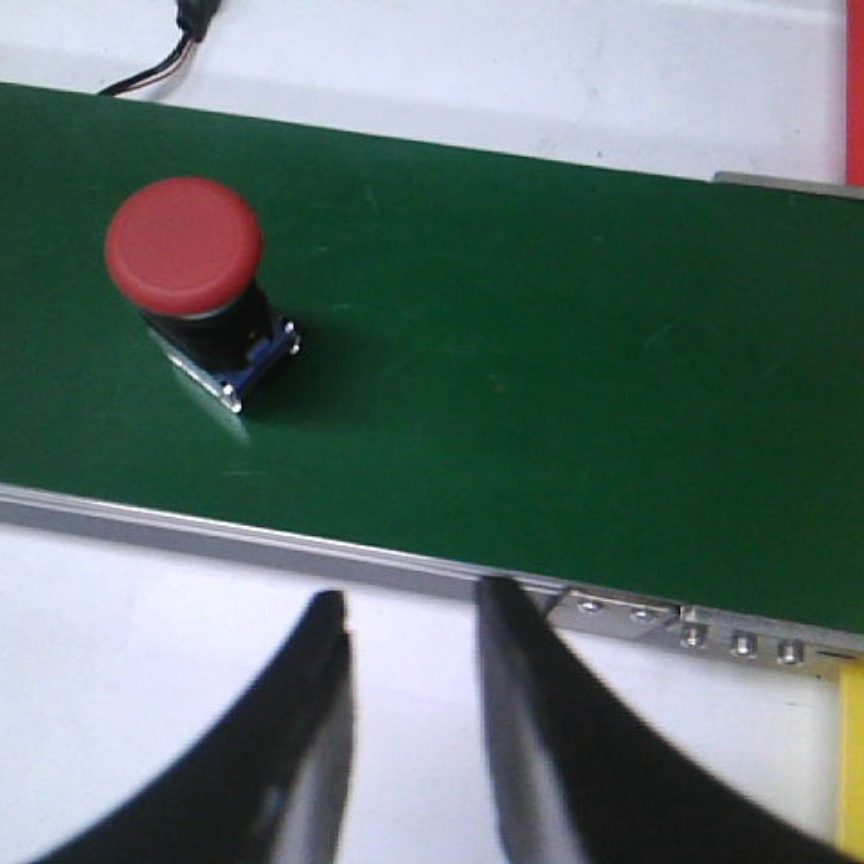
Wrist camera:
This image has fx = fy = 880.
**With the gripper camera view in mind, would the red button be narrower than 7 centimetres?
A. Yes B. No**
A. Yes

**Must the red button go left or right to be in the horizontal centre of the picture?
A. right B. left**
A. right

